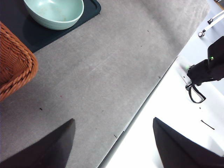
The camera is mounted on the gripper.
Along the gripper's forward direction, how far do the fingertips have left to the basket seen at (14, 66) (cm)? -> 16.6 cm along the approach axis.
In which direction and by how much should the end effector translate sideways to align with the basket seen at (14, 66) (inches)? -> 6.9 in left or so.
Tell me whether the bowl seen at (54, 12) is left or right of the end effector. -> Easy: left.
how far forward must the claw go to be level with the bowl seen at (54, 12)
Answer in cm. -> About 31.0 cm along the axis.
